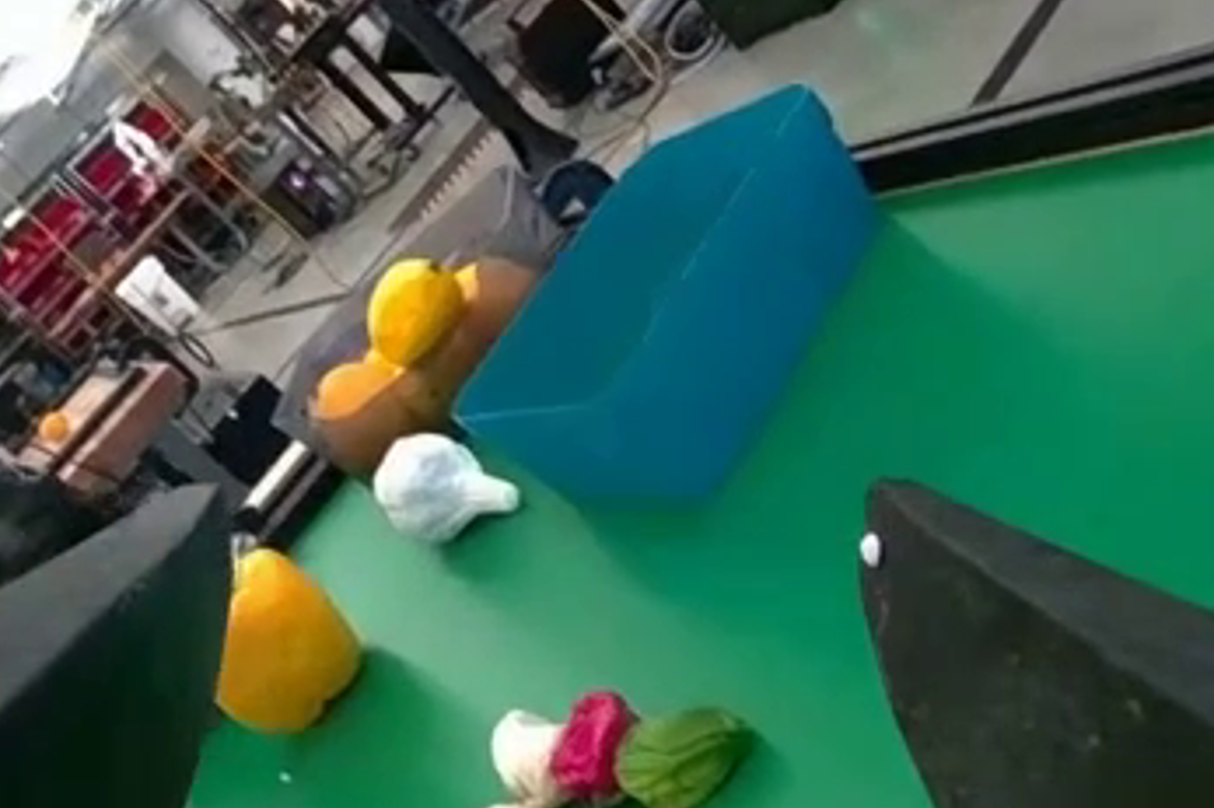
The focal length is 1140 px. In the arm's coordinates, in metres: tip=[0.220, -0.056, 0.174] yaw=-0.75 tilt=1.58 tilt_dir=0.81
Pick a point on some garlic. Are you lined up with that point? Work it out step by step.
Garlic: at (526, 736)
Where the gripper would land if lowered vertically: below the picture
Offset right in the picture ≈ -0.124 m
Offset up in the picture ≈ 0.208 m
Picture right, in the arm's axes = (cos(yaw), sin(yaw)) = (cos(-0.75), sin(-0.75)) = (0.732, -0.682)
Picture up, in the arm's axes = (-sin(yaw), cos(yaw)) = (0.682, 0.732)
Move = offset right × picture right + offset up × picture up = -0.124 × (0.732, -0.682) + 0.208 × (0.682, 0.732) = (0.051, 0.237) m
Goal = tip + move = (0.220, -0.056) + (0.051, 0.237) = (0.271, 0.181) m
Distance to move = √(0.051² + 0.237²) = 0.242 m
Lined up (within 0.02 m)? 0.242 ≥ 0.02, so no
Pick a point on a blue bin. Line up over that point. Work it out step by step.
Blue bin: at (620, 397)
Where the gripper would land if lowered vertically: below the picture
Offset right in the picture ≈ -0.037 m
Offset up in the picture ≈ 0.295 m
Picture right, in the arm's axes = (cos(yaw), sin(yaw)) = (cos(-0.75), sin(-0.75)) = (0.732, -0.682)
Picture up, in the arm's axes = (-sin(yaw), cos(yaw)) = (0.682, 0.732)
Move = offset right × picture right + offset up × picture up = -0.037 × (0.732, -0.682) + 0.295 × (0.682, 0.732) = (0.174, 0.241) m
Goal = tip + move = (0.220, -0.056) + (0.174, 0.241) = (0.394, 0.185) m
Distance to move = √(0.174² + 0.241²) = 0.297 m
Already lined up (within 0.02 m)? 0.297 ≥ 0.02, so no
